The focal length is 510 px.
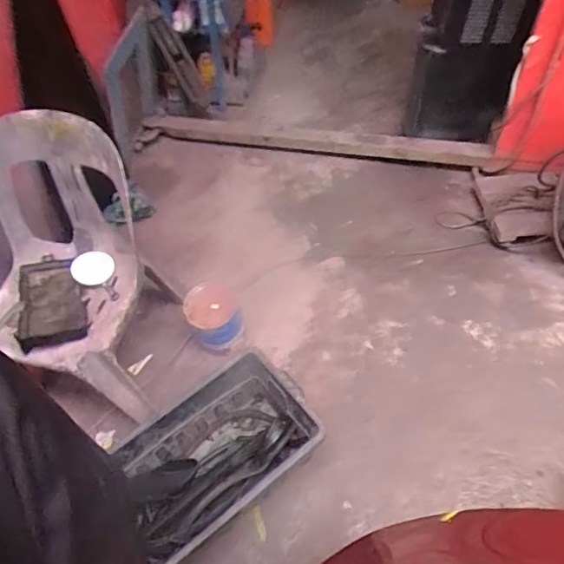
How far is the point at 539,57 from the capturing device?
1.774m

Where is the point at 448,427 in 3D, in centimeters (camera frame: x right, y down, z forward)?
(48.2, 42.2, 147.1)

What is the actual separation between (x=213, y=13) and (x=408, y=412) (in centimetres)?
159.5

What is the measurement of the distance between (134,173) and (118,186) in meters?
1.057

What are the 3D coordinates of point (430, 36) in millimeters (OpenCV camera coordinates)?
(613, -1014, 2088)

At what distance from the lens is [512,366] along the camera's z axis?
62.84 inches

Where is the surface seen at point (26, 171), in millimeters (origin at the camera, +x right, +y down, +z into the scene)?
(-691, -299, 1369)

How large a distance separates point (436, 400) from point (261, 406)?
527 millimetres

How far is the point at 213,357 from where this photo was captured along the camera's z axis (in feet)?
5.369

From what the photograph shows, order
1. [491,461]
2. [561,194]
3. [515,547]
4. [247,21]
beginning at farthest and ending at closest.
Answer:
[247,21], [561,194], [491,461], [515,547]

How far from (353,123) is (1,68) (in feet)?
4.873

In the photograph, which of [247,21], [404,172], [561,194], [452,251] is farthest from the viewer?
[247,21]

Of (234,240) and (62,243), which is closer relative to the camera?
(62,243)

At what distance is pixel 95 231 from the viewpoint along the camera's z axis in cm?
138.9

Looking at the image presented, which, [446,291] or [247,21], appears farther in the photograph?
[247,21]

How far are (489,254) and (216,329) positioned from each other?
3.447 ft

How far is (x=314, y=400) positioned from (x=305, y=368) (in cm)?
10.7

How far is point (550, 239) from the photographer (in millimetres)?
1798

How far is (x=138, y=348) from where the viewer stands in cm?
169.1

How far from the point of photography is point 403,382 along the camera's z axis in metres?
1.574

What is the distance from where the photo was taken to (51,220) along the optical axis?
4.810 ft

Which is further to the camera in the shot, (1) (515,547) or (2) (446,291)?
(2) (446,291)

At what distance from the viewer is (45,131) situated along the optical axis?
116.9 cm
